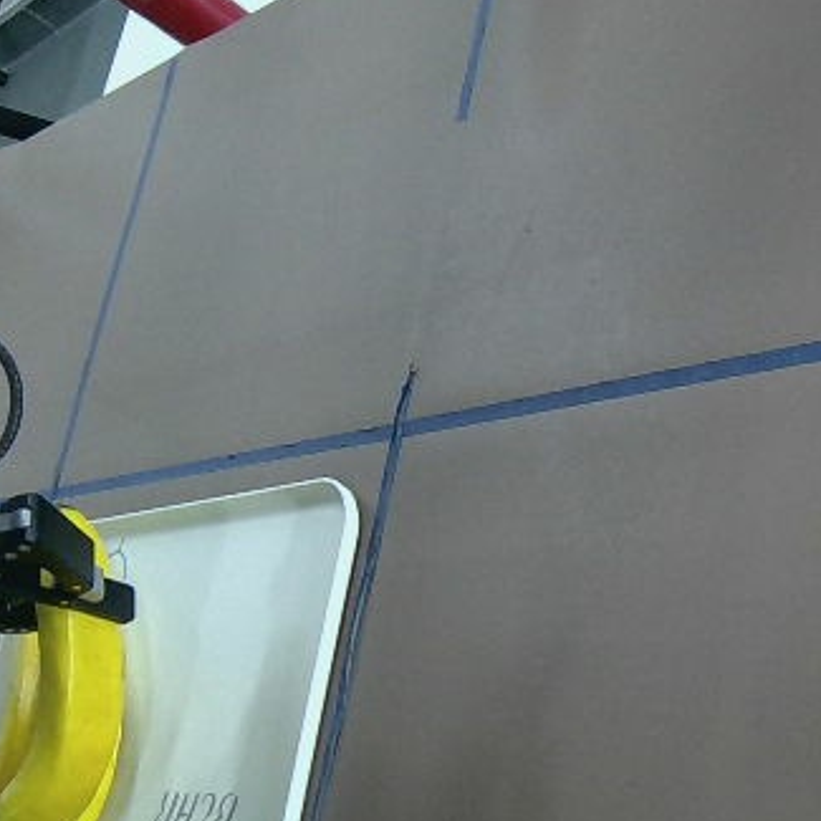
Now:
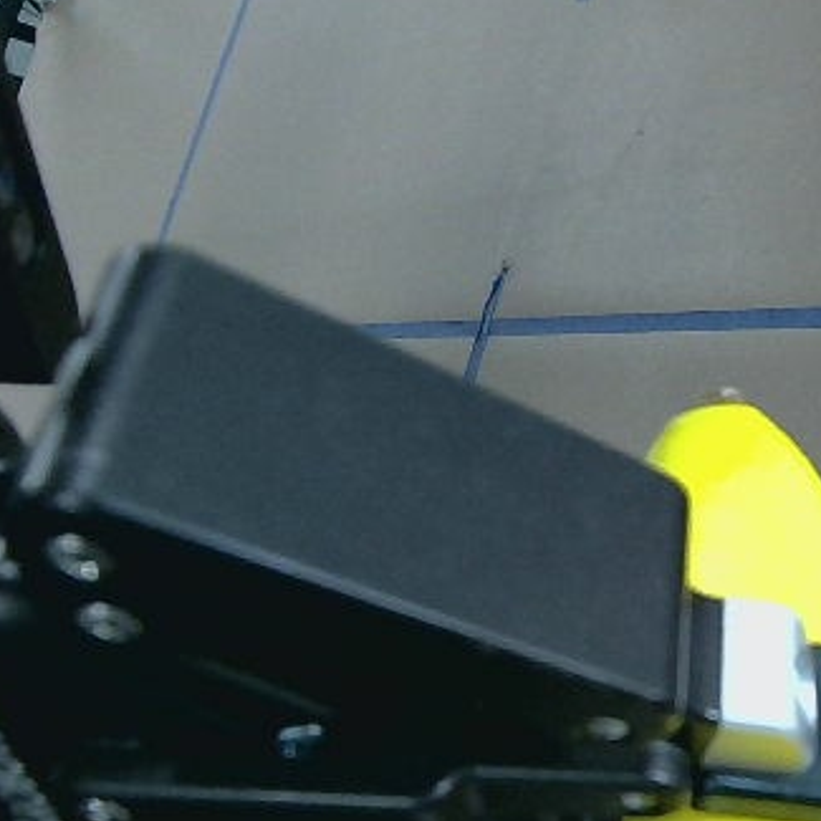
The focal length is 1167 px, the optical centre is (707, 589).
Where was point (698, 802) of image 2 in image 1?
moved
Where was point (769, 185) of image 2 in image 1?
[651, 259]
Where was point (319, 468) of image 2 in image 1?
moved
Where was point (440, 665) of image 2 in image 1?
moved
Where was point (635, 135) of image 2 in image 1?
[522, 233]
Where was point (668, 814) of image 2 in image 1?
moved
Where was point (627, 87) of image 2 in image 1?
[511, 191]
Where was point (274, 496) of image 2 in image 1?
moved
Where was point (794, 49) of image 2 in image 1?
[660, 136]
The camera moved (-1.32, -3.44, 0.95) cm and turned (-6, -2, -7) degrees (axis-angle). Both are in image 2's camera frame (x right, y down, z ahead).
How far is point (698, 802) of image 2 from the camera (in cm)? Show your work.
Match in image 1: it moved, so can't triangulate
Estimated depth ≈ 14.1 cm
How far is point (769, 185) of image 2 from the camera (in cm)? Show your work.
Match in image 1: (651, 259)
Lens distortion: small
Without the rotation = (651, 259) rotated by (6, 2, 7) degrees = (740, 121)
Disparity in y = 121 − 185 = -64 px
Pixels from centre = 121 − 589 = -468 px
Depth = (focal length × move down − pixels from centre × move ahead) / disparity = (1167 × (-3.44) − (-468) × 0.95) / (-64) = (-4014.48 − (-444.6)) / (-64) = -3569.88 / (-64) = 55.8 cm
